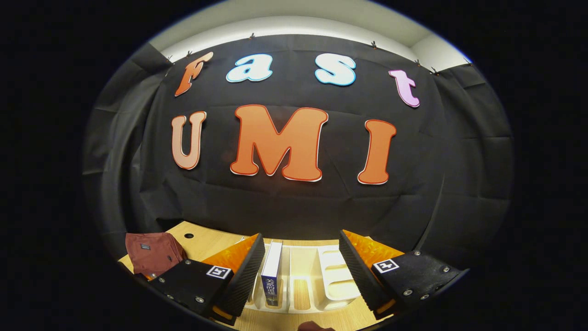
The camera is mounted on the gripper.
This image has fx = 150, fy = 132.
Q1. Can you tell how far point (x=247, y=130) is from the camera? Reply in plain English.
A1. Point (x=247, y=130) sits 52 centimetres from the camera.

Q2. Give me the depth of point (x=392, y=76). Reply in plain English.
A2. From the lens, point (x=392, y=76) is about 47 centimetres away.

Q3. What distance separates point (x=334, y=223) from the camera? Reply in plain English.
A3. Looking through the camera, point (x=334, y=223) is about 63 centimetres away.

